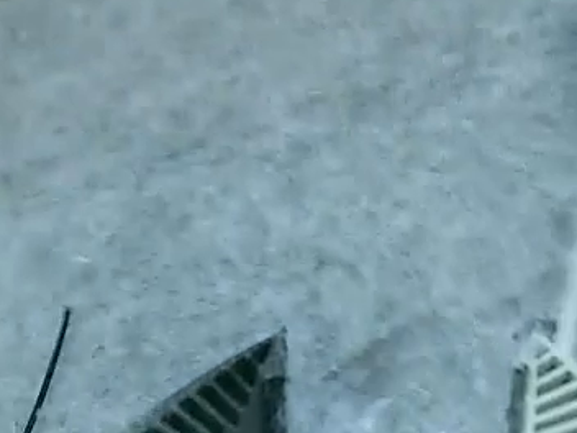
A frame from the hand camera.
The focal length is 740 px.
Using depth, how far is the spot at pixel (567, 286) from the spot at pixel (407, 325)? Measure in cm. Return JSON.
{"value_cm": 4.4}
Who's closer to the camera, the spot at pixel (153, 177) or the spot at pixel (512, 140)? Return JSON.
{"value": "spot at pixel (512, 140)"}
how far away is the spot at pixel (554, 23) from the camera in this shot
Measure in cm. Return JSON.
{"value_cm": 20.2}
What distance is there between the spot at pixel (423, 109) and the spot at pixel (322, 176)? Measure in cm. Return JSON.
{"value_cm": 3.6}
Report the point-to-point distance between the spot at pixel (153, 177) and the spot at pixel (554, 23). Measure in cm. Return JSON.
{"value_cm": 13.5}
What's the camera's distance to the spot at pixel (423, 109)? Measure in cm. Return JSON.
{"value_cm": 21.4}
